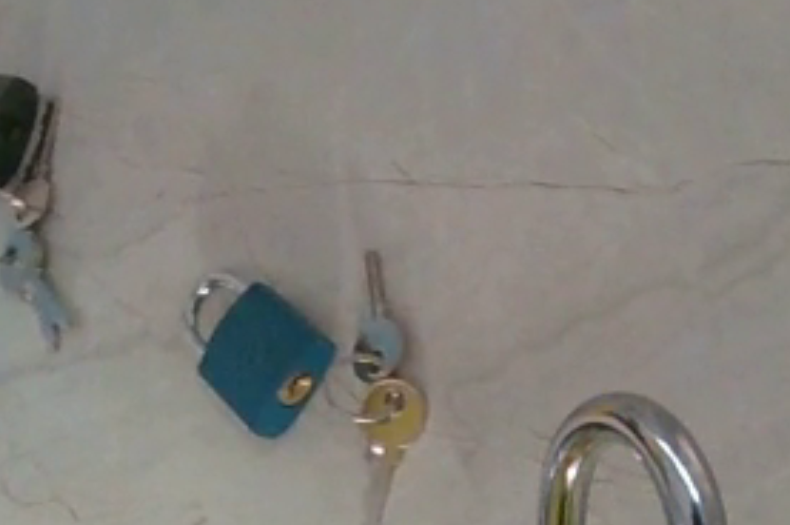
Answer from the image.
Question: Does the teal padlock measure under 0.05 m across? Write 1 for yes and 0 for no.
Answer: 1

Question: which way would the teal padlock have to go, left or right, to be in the middle of the frame horizontally?
Answer: Right

